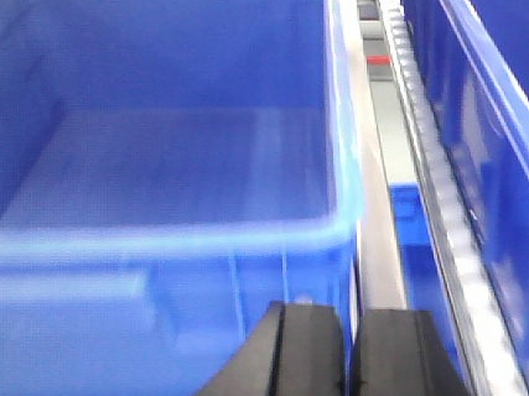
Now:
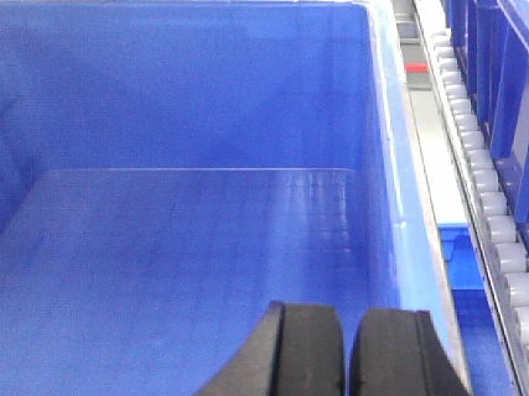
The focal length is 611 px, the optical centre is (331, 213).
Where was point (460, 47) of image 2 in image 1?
[411, 21]
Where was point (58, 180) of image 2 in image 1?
[80, 118]
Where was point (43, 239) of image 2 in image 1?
[73, 159]
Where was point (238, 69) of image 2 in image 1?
[224, 26]
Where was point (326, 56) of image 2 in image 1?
[293, 14]
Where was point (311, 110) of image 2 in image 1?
[282, 59]
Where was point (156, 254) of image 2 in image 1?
[162, 168]
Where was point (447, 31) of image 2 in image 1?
[401, 8]
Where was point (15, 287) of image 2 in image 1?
[55, 190]
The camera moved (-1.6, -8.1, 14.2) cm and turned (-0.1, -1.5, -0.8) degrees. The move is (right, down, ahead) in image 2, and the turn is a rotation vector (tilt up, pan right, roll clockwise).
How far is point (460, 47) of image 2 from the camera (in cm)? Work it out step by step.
In image 1: (411, 21)
Lens distortion: small
Corrected for the turn = (411, 21) rotated by (0.1, 1.5, 0.8) degrees = (430, 20)
Shift in x = 430 - 460 = -30 px
Pixels from centre = 430 - 331 = 99 px
Depth = (focal length × move right - pixels from centre × move ahead) / shift = (611 × (-1.6) - 99 × 14.2) / (-30) = (-977.6 - 1405.8) / (-30) = -2383.4 / (-30) = 79.4 cm
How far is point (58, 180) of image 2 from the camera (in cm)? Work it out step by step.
In image 1: (80, 118)
Lens distortion: small
Corrected for the turn = (80, 118) rotated by (0.1, 1.5, 0.8) degrees = (100, 115)
Shift in y = 115 - 180 = -65 px
Pixels from centre = 115 - 213 = -98 px
Depth = (focal length × move down - pixels from centre × move ahead) / shift = (611 × (-8.1) - (-98) × 14.2) / (-65) = (-4949.1 - (-1391.6)) / (-65) = -3557.5 / (-65) = 54.7 cm
